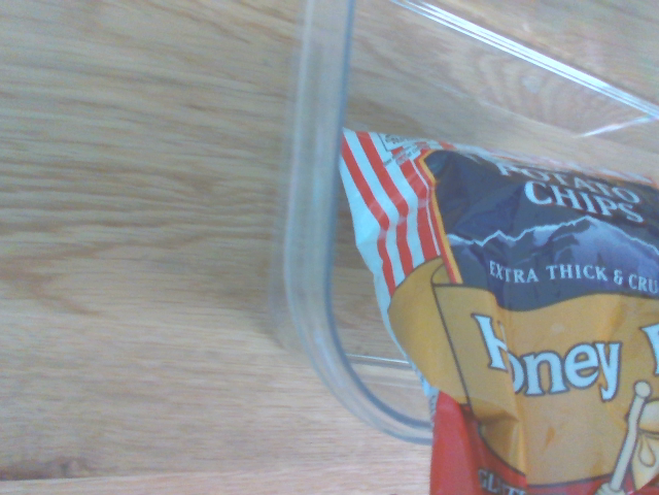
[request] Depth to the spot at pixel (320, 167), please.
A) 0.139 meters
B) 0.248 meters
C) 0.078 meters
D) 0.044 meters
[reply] B) 0.248 meters
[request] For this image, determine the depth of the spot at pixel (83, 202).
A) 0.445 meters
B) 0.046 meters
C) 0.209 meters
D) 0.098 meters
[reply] C) 0.209 meters
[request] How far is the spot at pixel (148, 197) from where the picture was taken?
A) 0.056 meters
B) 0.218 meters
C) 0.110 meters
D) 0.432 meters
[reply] B) 0.218 meters
